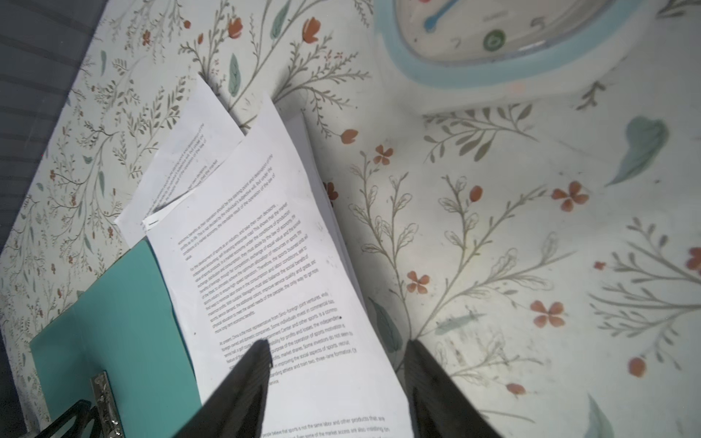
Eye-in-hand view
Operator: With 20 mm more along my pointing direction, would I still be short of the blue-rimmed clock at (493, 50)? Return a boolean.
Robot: true
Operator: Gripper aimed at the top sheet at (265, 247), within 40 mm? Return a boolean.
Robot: false
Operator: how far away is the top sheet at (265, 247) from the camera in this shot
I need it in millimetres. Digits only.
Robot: 200
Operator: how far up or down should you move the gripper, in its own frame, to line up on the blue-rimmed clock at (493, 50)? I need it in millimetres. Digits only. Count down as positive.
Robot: -98
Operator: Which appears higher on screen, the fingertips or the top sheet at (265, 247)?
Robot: the top sheet at (265, 247)
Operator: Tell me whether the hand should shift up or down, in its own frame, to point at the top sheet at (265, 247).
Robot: down
